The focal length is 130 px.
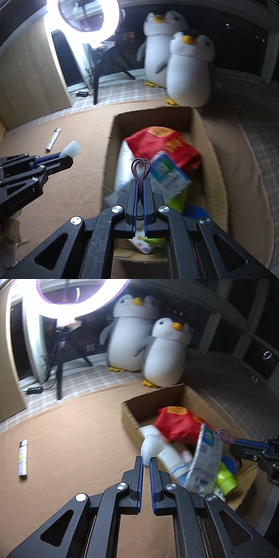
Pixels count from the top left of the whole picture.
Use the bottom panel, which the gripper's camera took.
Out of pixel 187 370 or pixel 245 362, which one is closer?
pixel 187 370

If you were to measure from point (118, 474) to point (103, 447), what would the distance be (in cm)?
6.0

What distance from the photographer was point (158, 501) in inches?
2.68

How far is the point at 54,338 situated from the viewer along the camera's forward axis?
270mm

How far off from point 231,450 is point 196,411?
0.562 ft

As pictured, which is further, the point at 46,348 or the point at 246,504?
the point at 46,348

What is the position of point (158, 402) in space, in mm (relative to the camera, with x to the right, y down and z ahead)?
(42, -36, 290)

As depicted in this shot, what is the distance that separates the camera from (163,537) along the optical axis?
5.60 inches

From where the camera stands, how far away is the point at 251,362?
92.7 centimetres

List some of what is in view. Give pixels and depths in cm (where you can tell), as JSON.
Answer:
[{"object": "lighter", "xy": [23, 458]}, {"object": "hair tie", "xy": [224, 436]}, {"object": "open cardboard box", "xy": [130, 418], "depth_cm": 21.1}, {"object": "white tube", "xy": [167, 453], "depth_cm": 21.0}]

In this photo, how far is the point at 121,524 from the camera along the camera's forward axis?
0.154 metres

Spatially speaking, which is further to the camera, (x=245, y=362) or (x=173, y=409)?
(x=245, y=362)

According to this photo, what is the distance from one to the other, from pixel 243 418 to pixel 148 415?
0.361 m

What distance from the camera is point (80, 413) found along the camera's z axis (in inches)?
11.28

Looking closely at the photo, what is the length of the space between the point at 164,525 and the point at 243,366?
136.0 centimetres

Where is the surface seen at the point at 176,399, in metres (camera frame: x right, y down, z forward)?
(0.095, -0.047, 0.326)

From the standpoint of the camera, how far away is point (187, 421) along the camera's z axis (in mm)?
220

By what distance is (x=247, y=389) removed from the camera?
55.2cm
